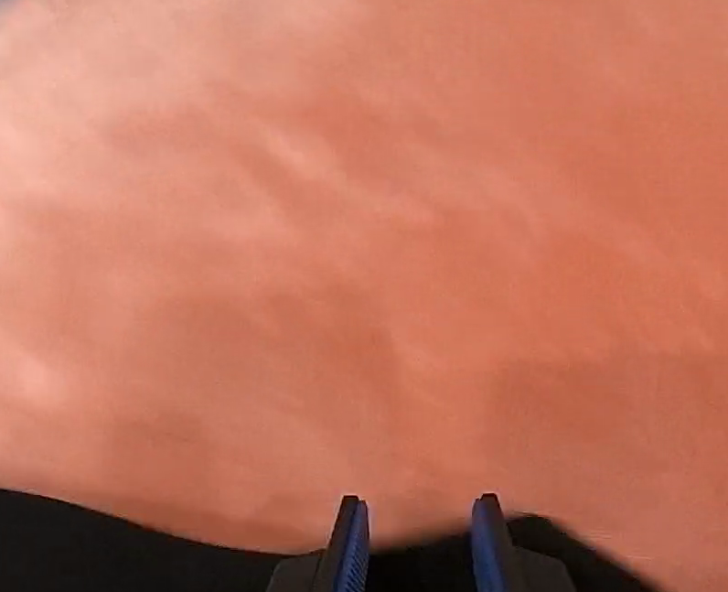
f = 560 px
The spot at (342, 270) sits 21.2 centimeters from the camera.
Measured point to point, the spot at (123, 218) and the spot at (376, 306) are 13.6 centimeters apart.
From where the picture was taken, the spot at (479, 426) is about 16.9 centimeters away.
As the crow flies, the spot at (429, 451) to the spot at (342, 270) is 7.8 centimeters.
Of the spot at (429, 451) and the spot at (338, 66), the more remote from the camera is the spot at (338, 66).
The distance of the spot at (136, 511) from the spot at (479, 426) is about 11.6 centimeters.
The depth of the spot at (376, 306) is 20.1 centimeters.
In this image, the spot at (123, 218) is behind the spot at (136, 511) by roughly 8.5 centimeters.
